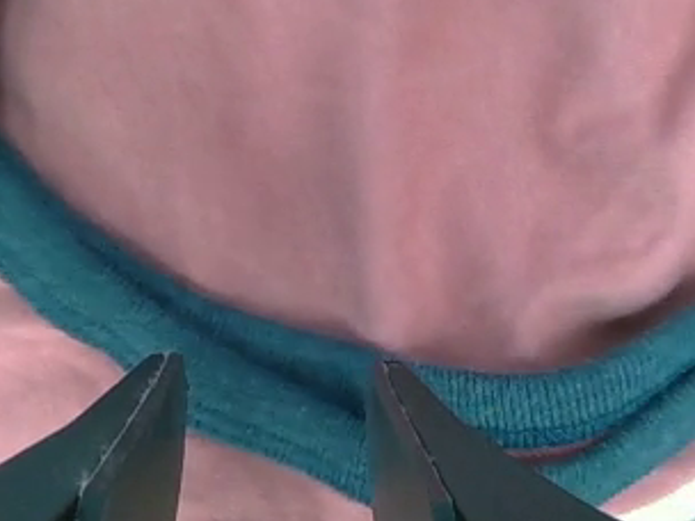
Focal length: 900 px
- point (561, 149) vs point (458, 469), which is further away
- Point (561, 149).
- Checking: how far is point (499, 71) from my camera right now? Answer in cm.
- 15.5cm.
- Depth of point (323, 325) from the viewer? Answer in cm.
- 16.7cm.
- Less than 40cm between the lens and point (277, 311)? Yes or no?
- Yes.
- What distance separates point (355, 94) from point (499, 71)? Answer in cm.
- 2.5cm.
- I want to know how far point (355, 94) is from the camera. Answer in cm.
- 15.6cm.
